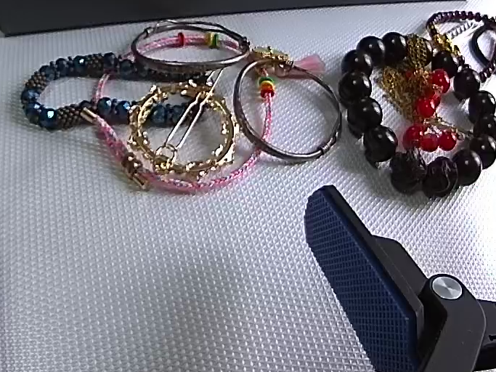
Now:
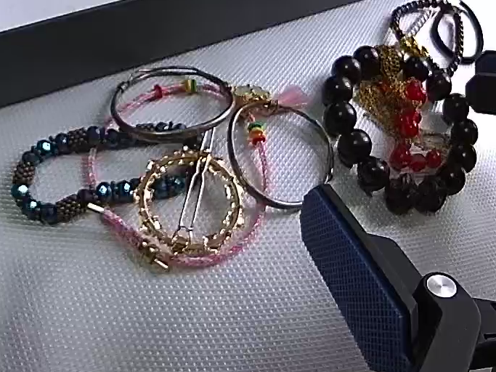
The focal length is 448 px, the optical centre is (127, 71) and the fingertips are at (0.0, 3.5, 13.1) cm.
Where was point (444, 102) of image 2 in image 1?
[470, 100]
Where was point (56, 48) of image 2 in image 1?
out of view
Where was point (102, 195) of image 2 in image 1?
[101, 107]
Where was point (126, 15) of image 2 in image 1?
out of view
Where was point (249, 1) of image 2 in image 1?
out of view
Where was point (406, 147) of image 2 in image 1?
[420, 128]
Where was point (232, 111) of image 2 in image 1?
[244, 59]
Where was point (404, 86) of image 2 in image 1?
[428, 74]
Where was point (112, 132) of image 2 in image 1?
[127, 61]
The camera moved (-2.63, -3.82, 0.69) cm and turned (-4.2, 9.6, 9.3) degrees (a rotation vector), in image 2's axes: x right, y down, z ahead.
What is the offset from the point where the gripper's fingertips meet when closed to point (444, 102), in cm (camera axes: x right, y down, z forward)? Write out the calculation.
Match in image 1: (470, 100)
Lens distortion: too large to triangulate
Estimated depth ≈ 17.5 cm
Right of the camera ≈ 15.2 cm
Down from the camera ≈ 1.5 cm
From the fingertips = (right, down, depth) - fingertips = (15.2, 1.5, 17.5) - (0.0, 3.5, 13.1) = (15.2, -2.0, 4.4) cm
Would the fingertips close on that exact spot? no
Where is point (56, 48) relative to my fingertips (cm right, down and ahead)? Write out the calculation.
Match in image 1: out of view, so can't triangulate
Estimated depth ≈ 17.3 cm
Right of the camera = (x - centre x) × depth / focal length = (56 - 127) × 17.3 / 448 = -2.7 cm
Down from the camera = (y - centre y) × depth / focal length = (48 - 71) × 17.3 / 448 = -0.9 cm
From the fingertips = (right, down, depth) - fingertips = (-2.7, -0.9, 17.3) - (0.0, 3.5, 13.1) = (-2.7, -4.4, 4.2) cm
Would the fingertips close on that exact spot? no
